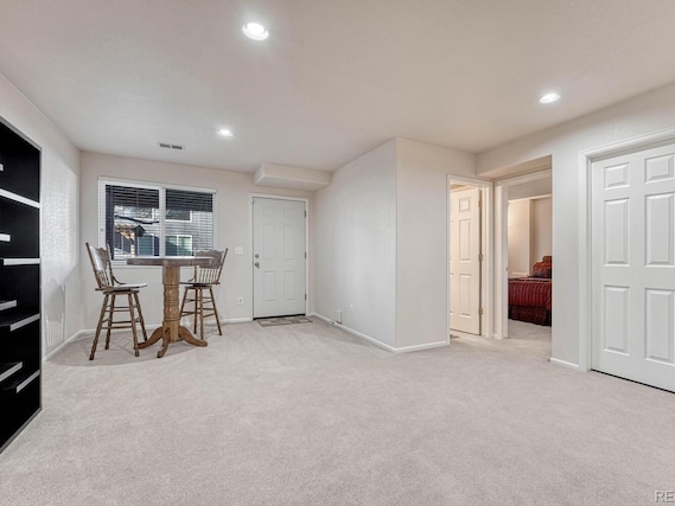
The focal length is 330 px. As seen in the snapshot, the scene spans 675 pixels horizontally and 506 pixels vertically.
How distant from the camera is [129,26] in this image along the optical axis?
6.20ft

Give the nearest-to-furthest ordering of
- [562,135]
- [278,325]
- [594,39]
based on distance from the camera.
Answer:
1. [594,39]
2. [562,135]
3. [278,325]

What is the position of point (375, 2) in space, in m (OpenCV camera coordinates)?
(0.19, -1.25, 1.66)

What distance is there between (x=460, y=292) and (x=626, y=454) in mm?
2935

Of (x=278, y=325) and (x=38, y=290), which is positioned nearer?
(x=38, y=290)

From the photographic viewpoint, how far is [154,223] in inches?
185

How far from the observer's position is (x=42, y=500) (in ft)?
4.58

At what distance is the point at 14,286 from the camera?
6.76 feet

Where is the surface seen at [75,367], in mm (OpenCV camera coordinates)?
(-2279, 1005, 3020)

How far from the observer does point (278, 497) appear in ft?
4.55

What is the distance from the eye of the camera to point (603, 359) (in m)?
2.78

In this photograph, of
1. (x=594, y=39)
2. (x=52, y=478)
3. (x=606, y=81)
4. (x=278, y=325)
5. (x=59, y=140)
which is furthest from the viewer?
(x=278, y=325)

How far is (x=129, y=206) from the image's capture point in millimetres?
4575

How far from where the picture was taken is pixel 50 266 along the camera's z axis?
133 inches

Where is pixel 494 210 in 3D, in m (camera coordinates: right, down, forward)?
(2.00, -0.54, 4.18)

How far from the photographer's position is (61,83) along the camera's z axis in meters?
2.57

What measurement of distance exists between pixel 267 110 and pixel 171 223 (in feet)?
8.65

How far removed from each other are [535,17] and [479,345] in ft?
10.3

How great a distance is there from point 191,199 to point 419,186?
324 centimetres

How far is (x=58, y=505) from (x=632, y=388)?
139 inches

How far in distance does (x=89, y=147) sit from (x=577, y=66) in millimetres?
4928

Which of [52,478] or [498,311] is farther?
[498,311]

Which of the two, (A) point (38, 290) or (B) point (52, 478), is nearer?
(B) point (52, 478)
